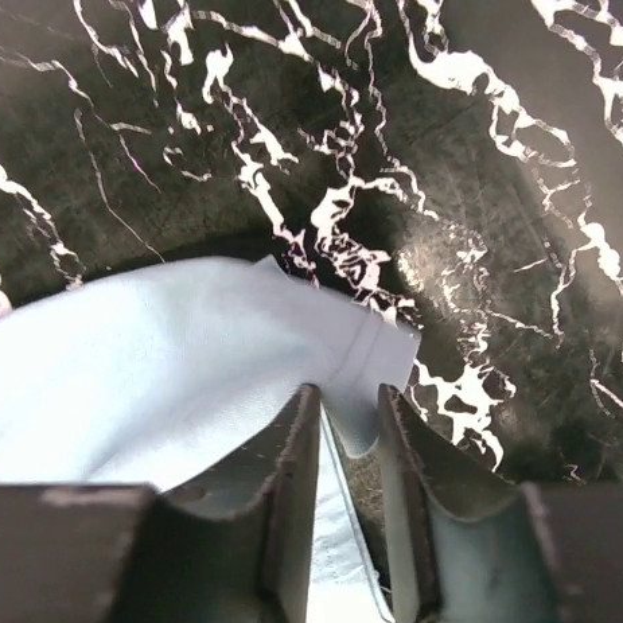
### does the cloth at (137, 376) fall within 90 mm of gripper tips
no

